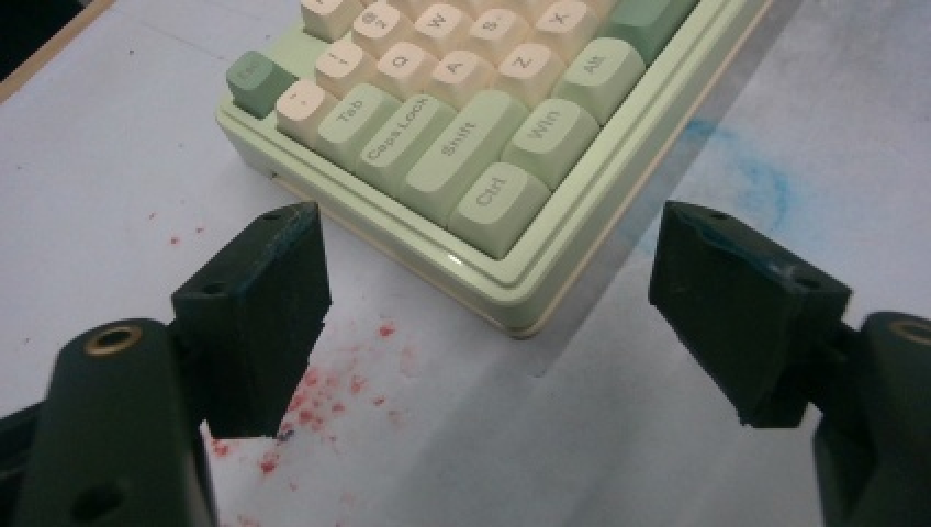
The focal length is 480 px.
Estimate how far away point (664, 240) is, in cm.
10.0
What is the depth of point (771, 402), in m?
0.08
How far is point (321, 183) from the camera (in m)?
0.15
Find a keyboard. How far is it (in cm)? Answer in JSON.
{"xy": [470, 121], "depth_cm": 13.1}
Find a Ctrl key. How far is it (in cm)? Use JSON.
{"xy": [495, 211], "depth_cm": 11.6}
